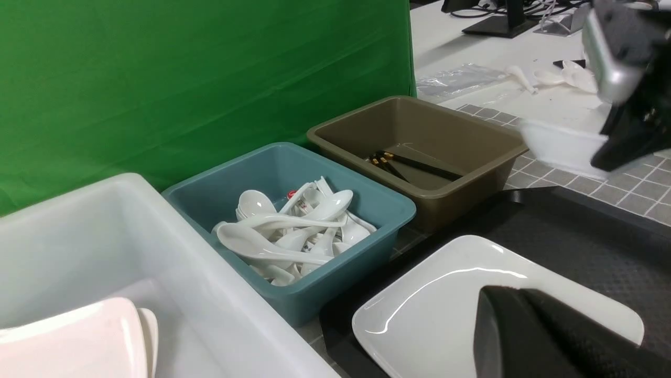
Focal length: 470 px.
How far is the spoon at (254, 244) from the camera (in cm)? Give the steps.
Actual size ≈ 11.5 cm
Edges: (216, 231), (305, 263)
Size in the image = √((305 - 216)² + (263 - 231)²) = 95 px
Distance = focal length · actual size / size in the image = 470 · 11.5 / 95 = 56.9 cm
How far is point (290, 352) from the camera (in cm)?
35.8
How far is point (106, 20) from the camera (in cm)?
56.2
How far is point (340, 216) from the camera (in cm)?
65.2
